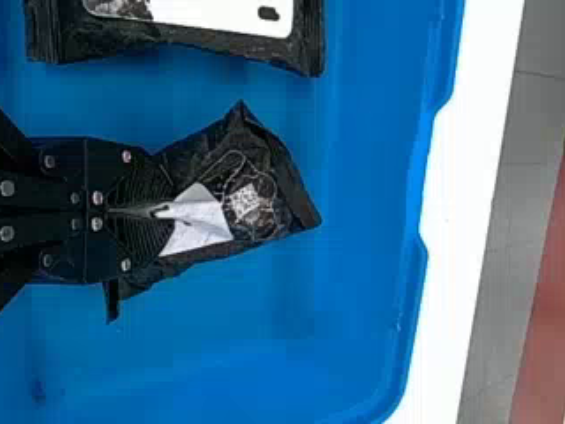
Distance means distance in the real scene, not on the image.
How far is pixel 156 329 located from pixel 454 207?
10.90 inches

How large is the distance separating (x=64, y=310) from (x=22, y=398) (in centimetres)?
4.8

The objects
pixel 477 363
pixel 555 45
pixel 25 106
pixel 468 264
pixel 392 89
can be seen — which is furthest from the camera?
pixel 477 363

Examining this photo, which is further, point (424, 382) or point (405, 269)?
point (424, 382)

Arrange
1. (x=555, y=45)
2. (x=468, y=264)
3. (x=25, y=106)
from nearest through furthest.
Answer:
(x=25, y=106)
(x=468, y=264)
(x=555, y=45)

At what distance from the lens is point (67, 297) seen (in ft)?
0.672

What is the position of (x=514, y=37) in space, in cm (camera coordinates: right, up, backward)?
(21.2, 15.9, -33.8)

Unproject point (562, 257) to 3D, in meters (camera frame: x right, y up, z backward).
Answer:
(1.664, -0.268, -2.204)

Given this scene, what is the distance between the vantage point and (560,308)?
92.33 inches

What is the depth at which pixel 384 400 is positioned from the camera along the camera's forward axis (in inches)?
9.66

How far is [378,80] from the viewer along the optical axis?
22.6 cm

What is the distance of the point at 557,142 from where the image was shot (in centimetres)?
183.0

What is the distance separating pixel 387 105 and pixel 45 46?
0.570ft

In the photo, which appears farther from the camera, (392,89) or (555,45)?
(555,45)

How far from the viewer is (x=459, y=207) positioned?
0.357 m

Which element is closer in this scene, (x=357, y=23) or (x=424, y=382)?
(x=357, y=23)

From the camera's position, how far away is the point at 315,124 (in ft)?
0.835

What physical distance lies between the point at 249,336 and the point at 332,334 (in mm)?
59

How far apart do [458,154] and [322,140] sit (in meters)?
0.154

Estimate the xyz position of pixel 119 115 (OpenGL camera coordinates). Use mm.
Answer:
(-83, 49, -197)

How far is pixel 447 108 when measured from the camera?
1.036 feet

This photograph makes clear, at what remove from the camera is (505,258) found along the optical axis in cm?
184.5

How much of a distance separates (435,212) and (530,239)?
1952 mm
